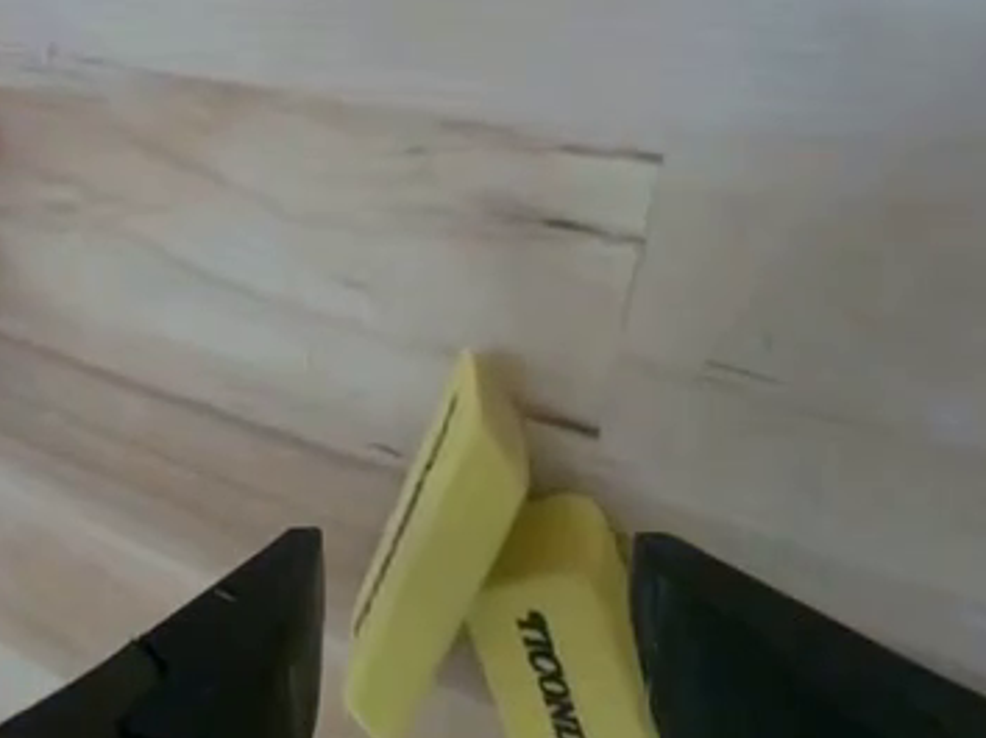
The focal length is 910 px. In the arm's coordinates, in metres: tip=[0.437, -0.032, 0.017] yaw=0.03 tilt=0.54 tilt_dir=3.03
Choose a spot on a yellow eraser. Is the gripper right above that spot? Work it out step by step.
Yellow eraser: pixel (463, 494)
Spot straight below the gripper: (540, 512)
Offset right in the picture ≈ -0.008 m
Offset up in the picture ≈ 0.003 m
Picture right, in the arm's axes = (cos(yaw), sin(yaw)) = (cos(0.03), sin(0.03)) = (1.000, 0.030)
Picture up, in the arm's axes = (-sin(yaw), cos(yaw)) = (-0.030, 1.000)
Move = offset right × picture right + offset up × picture up = -0.008 × (1.000, 0.030) + 0.003 × (-0.030, 1.000) = (-0.008, 0.003) m
New position = tip + move = (0.437, -0.032) + (-0.008, 0.003) = (0.429, -0.029) m
Distance to move = √((-0.008)² + 0.003²) = 0.009 m
Lined up (within 0.02 m)? 0.009 < 0.02, so yes
